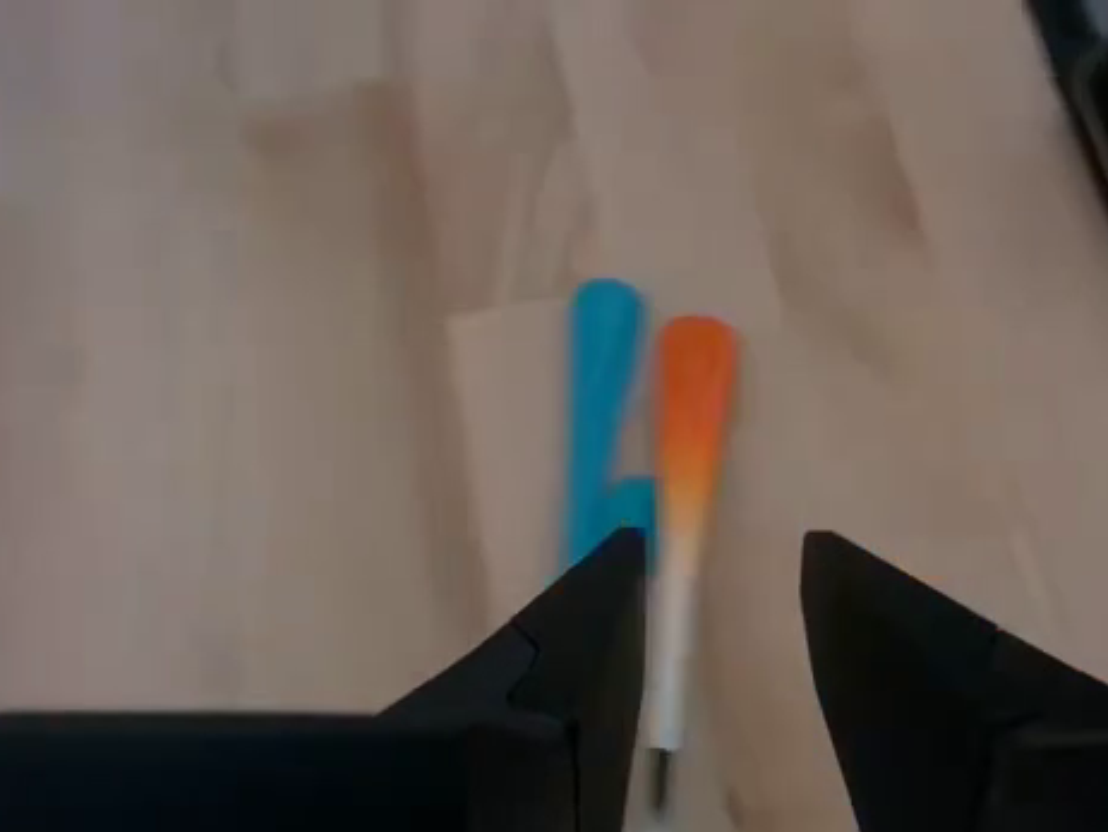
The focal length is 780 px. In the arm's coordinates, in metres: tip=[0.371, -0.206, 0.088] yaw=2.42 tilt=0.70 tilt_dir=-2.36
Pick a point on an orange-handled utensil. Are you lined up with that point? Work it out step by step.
Orange-handled utensil: at (689, 456)
Going straight down, the gripper lands at: (691, 634)
Gap right in the image ≈ -0.001 m
Gap up in the image ≈ 0.042 m
Image right, in the arm's axes = (cos(yaw), sin(yaw)) = (cos(2.42), sin(2.42)) = (-0.751, 0.661)
Image up, in the arm's axes = (-sin(yaw), cos(yaw)) = (-0.661, -0.751)
Move = gap right · image right + gap up · image up = -0.001 · (-0.751, 0.661) + 0.042 · (-0.661, -0.751) = (-0.027, -0.032) m
Goal = tip + move = (0.371, -0.206) + (-0.027, -0.032) = (0.344, -0.238) m
Distance to move = √((-0.027)² + (-0.032)²) = 0.042 m
Lined up (within 0.02 m)? 0.042 ≥ 0.02, so no
